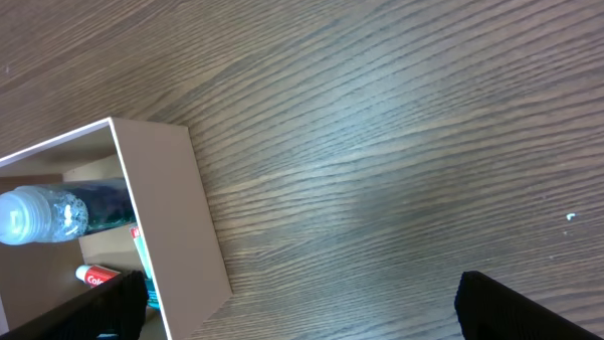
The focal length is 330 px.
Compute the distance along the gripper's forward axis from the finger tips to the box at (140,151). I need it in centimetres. 17.9
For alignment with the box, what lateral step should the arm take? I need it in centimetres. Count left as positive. +13.1
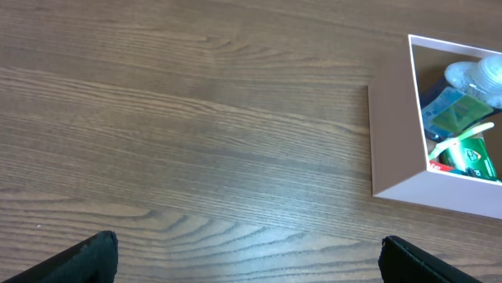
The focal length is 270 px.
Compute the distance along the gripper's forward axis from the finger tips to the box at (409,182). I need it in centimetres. 17.6
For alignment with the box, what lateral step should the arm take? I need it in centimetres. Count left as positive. -17.3
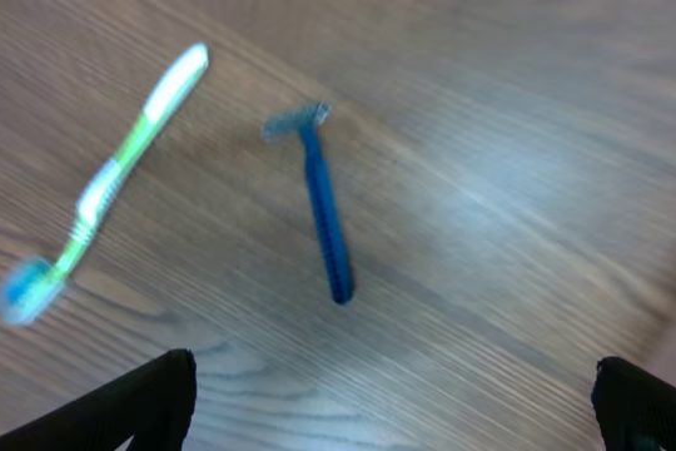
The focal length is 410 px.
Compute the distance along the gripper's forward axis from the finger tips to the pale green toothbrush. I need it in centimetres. 12.3
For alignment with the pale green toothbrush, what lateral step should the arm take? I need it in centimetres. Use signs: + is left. +20.7
